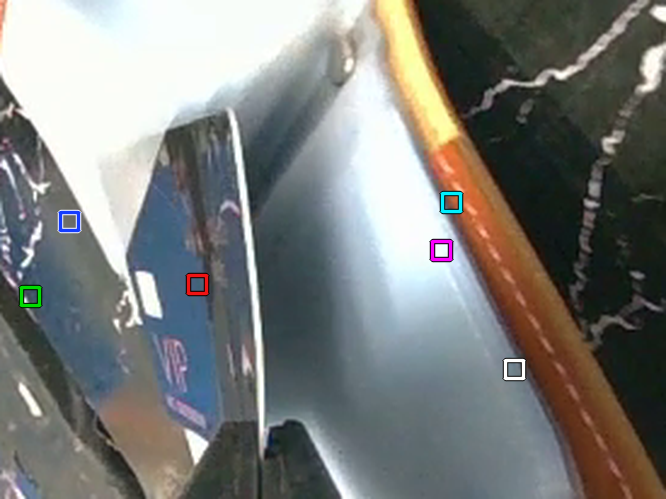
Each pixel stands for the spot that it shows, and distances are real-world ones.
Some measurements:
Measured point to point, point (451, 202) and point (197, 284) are 54 mm apart.
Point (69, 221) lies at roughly 240 mm from the camera.
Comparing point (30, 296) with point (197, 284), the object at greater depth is point (30, 296).
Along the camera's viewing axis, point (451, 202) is 130 mm out.
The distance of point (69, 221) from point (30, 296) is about 47 mm.
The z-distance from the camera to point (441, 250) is 132 mm.
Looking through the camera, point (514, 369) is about 127 mm away.
